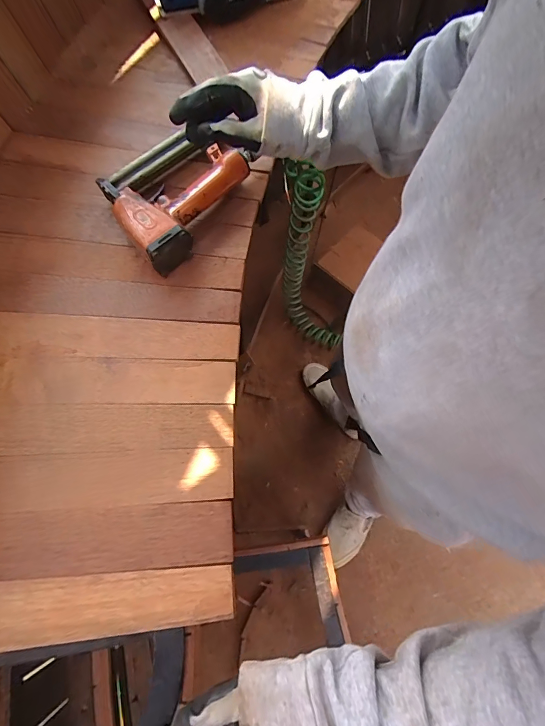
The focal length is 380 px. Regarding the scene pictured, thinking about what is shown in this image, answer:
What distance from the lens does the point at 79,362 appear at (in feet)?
1.525

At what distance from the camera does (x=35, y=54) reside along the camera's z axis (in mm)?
604

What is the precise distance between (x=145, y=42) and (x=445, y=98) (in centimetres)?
57.2

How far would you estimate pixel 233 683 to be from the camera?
32.8 centimetres

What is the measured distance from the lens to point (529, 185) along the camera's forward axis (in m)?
0.182

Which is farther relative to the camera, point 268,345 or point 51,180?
point 268,345

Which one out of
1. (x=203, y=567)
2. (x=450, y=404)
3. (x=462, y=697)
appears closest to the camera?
(x=450, y=404)

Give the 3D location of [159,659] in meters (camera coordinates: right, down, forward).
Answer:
(-0.109, 0.282, 0.380)

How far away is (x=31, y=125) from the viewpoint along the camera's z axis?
58.8 centimetres

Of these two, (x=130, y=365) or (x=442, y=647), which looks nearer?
(x=442, y=647)

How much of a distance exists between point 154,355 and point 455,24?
463 mm

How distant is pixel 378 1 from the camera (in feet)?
4.142

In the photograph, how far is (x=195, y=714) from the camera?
32.2 centimetres

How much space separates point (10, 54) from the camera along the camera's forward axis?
0.564m

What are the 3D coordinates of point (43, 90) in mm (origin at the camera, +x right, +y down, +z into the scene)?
(-385, -460, 606)

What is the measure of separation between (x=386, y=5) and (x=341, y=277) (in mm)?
983

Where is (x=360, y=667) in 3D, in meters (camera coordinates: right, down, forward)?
(0.067, 0.233, 0.313)

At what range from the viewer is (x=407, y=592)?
1120 mm

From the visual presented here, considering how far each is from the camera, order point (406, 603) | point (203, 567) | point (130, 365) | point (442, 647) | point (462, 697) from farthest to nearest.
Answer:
point (406, 603) > point (130, 365) > point (203, 567) > point (442, 647) > point (462, 697)

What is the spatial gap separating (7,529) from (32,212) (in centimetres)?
41.9

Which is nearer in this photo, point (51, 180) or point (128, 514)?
point (128, 514)

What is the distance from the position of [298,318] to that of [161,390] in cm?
92.8

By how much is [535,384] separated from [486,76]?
17.2cm
